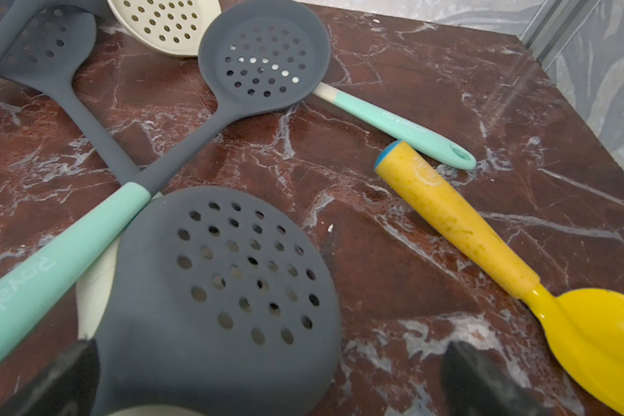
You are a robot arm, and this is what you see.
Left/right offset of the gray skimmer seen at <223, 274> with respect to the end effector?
left: 1.8 centimeters

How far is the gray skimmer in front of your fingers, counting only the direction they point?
3.9 centimeters

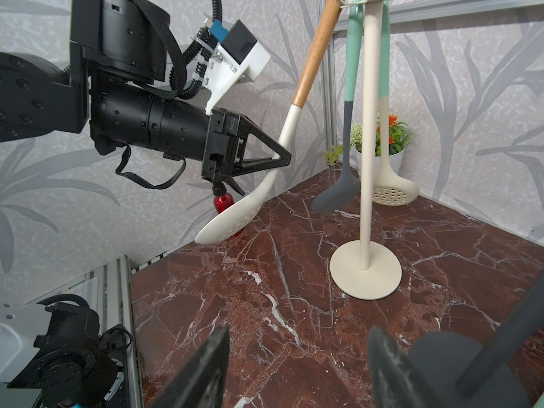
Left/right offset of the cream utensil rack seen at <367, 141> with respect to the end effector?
right: 9.8 centimeters

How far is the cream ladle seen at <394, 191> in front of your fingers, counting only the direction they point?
28.7 centimeters

